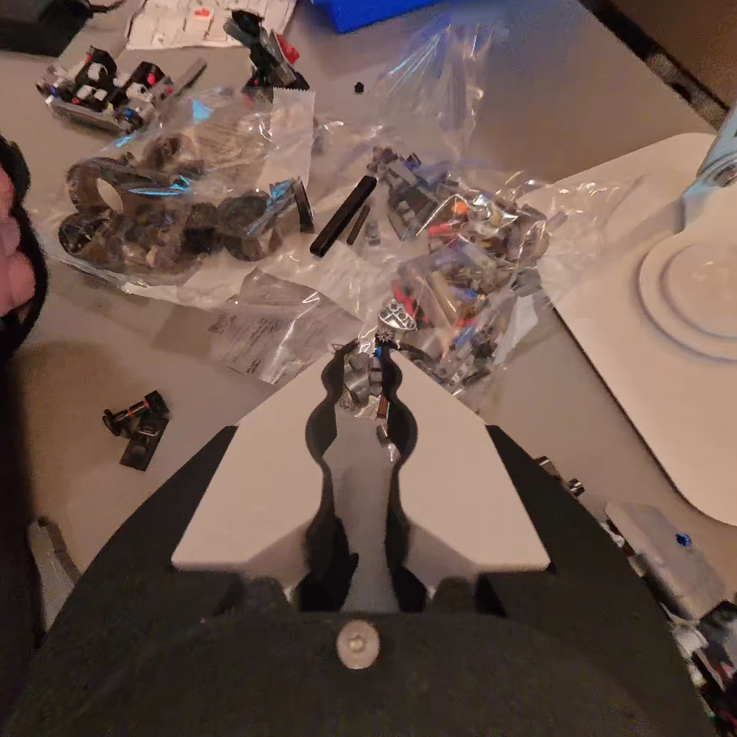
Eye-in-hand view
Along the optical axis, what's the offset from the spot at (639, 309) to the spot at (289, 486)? around -14.8 centimetres
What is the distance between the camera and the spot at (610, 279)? around 23.3 centimetres
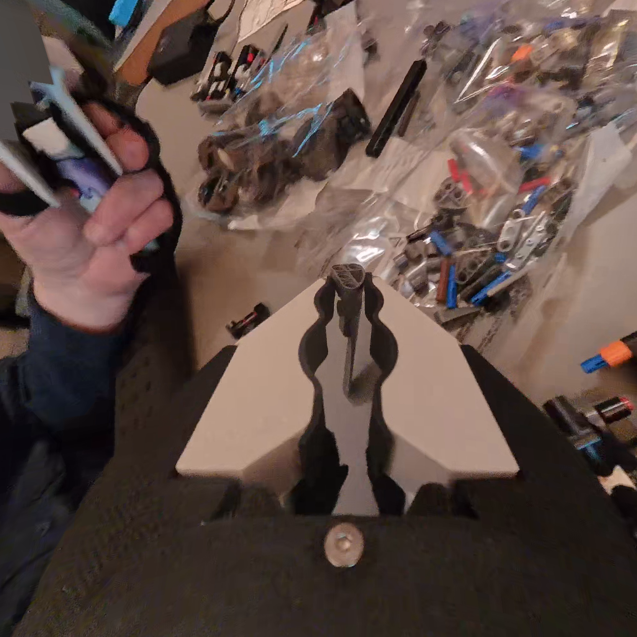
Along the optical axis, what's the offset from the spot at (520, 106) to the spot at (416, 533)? around -12.3 centimetres
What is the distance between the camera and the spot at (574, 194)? around 13.9 centimetres
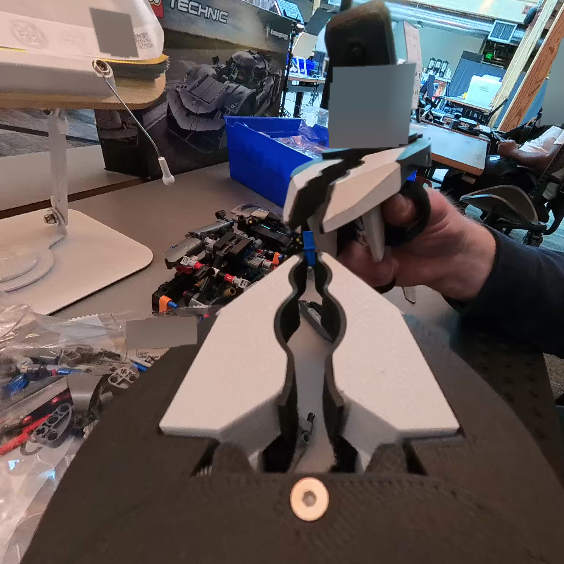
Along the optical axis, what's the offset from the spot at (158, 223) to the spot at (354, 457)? around -21.5 centimetres
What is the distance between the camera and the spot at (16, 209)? around 40.0 centimetres
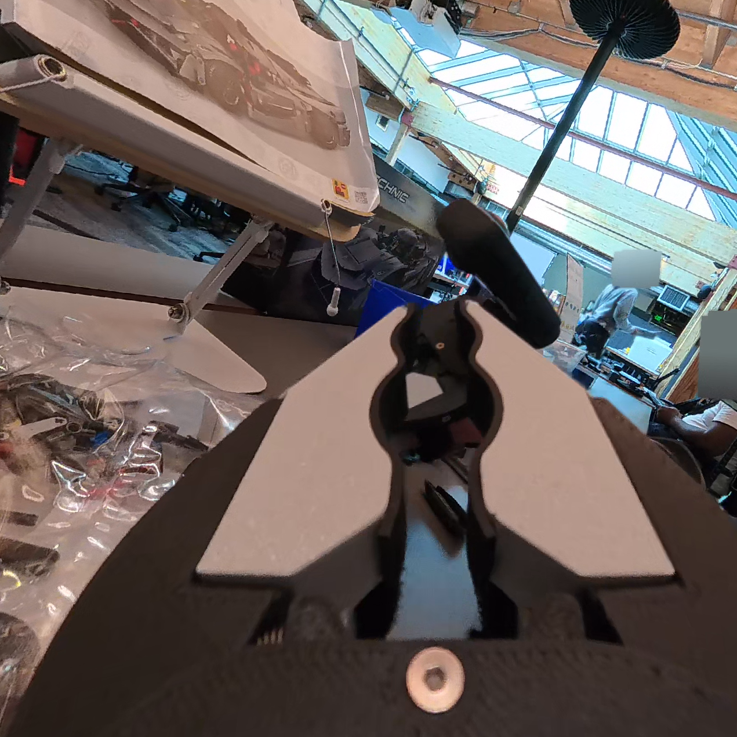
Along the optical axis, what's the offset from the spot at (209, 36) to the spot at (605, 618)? around -28.4 centimetres
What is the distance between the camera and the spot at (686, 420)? around 198.1 centimetres
